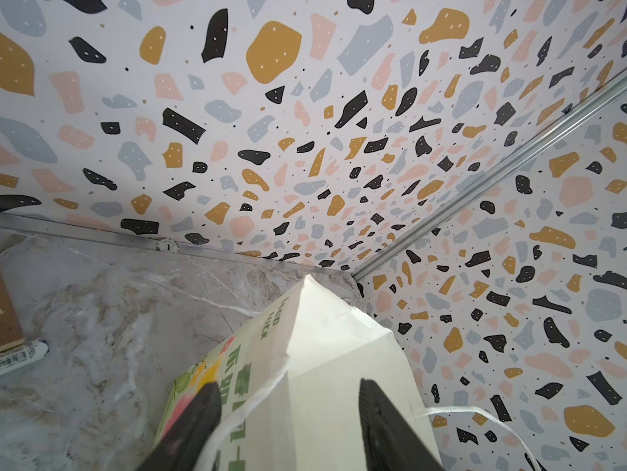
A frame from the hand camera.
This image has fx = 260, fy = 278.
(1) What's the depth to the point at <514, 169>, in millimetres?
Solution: 688 mm
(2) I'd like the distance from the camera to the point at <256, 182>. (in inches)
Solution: 17.8 in
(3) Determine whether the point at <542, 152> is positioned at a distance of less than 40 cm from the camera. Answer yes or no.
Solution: No
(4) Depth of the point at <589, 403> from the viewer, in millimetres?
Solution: 562 mm
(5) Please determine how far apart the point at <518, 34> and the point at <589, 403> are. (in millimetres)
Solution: 654 mm
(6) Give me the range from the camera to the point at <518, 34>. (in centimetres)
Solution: 43.1 cm
